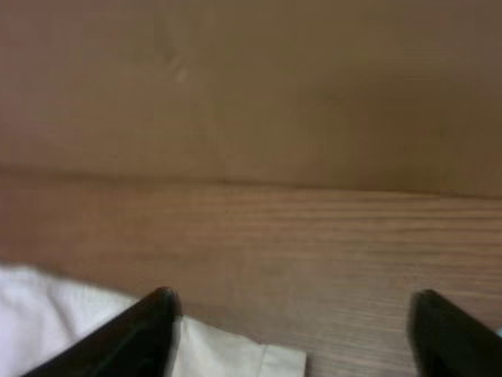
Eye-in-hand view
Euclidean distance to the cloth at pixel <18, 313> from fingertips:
12 inches.
